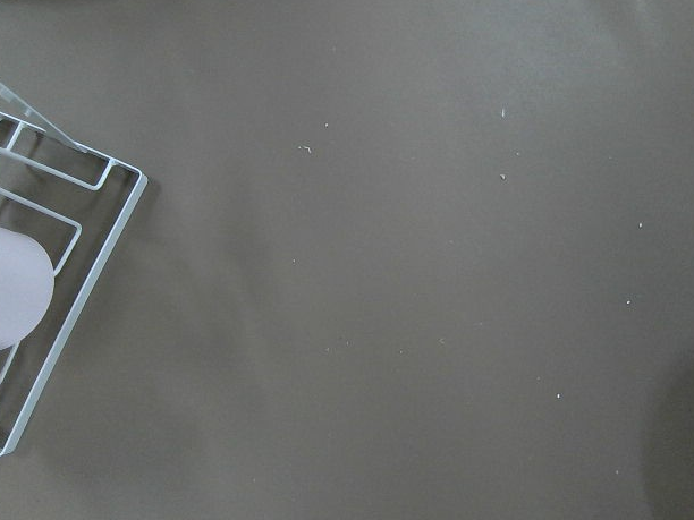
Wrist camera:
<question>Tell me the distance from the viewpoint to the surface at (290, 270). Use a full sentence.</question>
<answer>The surface at (290, 270) appears at a camera distance of 0.405 meters.</answer>
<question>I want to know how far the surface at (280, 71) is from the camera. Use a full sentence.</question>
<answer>Looking through the camera, the surface at (280, 71) is about 0.432 meters away.</answer>
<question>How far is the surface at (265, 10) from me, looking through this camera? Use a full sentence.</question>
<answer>The camera is separated from the surface at (265, 10) by 0.440 meters.</answer>
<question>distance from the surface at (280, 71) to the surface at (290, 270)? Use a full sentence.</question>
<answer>Measured point to point, the surface at (280, 71) and the surface at (290, 270) are 0.164 meters apart.</answer>
